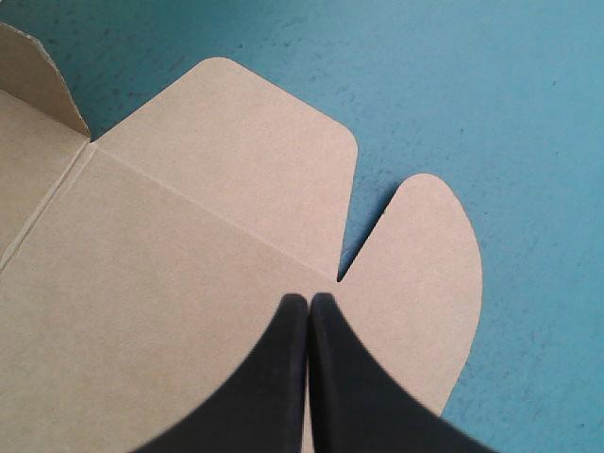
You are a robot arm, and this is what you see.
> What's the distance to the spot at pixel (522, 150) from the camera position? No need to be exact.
35 cm.
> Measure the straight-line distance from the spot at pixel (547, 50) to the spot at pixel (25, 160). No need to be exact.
38 cm.
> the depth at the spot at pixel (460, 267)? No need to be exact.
33 cm.
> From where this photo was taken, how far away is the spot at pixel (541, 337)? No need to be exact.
33 cm.
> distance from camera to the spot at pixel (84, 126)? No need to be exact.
28 cm.
